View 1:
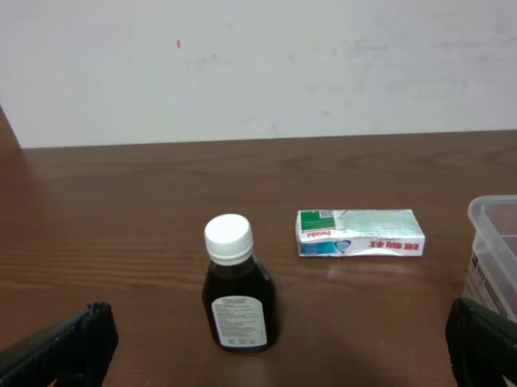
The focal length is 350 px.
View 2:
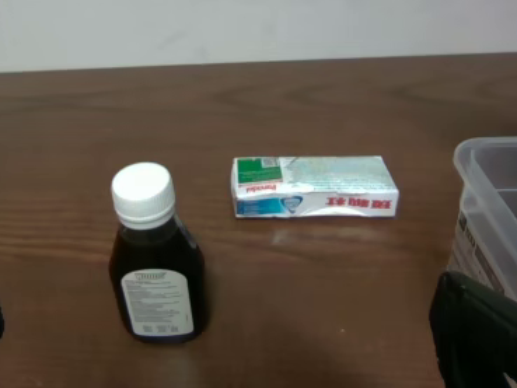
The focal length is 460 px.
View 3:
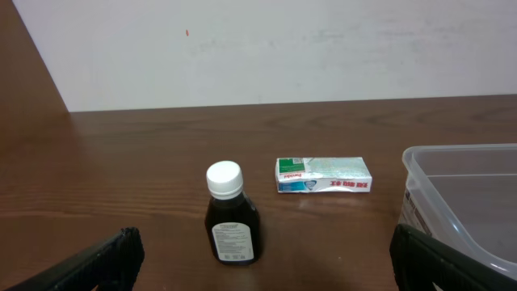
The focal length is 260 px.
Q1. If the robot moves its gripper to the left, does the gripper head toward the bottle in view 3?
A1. Yes

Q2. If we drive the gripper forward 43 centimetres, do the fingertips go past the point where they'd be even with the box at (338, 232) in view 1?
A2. Yes

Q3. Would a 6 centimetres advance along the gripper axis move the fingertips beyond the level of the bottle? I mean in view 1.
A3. No

